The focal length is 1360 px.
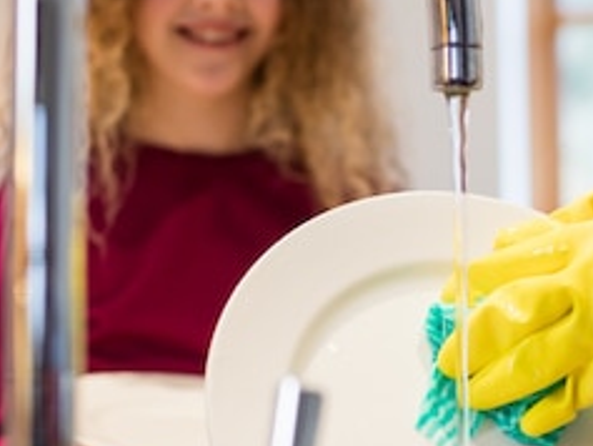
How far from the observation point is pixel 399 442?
74cm

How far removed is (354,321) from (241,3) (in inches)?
30.1

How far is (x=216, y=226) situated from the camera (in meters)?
1.58

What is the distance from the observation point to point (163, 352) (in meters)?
1.48

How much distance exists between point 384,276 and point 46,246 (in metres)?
0.42

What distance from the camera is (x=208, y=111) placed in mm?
1636

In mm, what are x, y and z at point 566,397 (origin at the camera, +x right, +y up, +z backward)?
(135, -87, -674)

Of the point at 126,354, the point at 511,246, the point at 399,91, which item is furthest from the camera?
the point at 399,91

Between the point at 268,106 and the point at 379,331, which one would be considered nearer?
the point at 379,331

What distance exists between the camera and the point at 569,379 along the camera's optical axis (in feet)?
2.20

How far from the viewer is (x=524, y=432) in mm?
703

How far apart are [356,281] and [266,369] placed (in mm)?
85

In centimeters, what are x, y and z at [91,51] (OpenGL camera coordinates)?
(-23, 20, -156)

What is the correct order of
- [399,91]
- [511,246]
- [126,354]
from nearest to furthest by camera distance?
[511,246] < [126,354] < [399,91]

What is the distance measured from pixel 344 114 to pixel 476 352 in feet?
3.24

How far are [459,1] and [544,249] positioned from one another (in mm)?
177

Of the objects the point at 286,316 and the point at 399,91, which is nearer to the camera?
the point at 286,316

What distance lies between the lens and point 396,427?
0.75 metres

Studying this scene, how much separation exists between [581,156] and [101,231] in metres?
2.62

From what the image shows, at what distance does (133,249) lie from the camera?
155cm

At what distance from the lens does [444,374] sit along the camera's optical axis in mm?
715

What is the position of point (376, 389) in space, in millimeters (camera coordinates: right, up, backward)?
(45, -94, -764)

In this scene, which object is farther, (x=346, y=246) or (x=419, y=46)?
(x=419, y=46)
